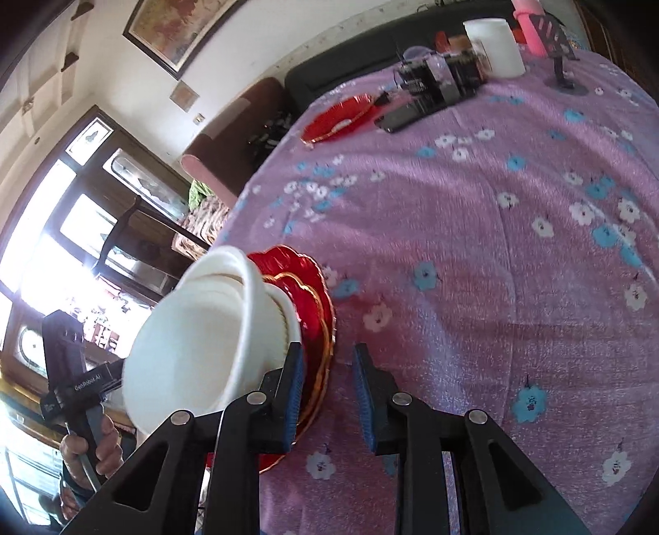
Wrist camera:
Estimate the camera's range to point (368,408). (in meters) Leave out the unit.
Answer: 0.078
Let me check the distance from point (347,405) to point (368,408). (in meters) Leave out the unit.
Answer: 0.095
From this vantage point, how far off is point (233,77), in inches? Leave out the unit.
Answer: 58.4
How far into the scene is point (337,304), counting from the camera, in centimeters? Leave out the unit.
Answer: 21.6
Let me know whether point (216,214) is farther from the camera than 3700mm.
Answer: No.
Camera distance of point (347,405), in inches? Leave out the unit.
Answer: 6.4
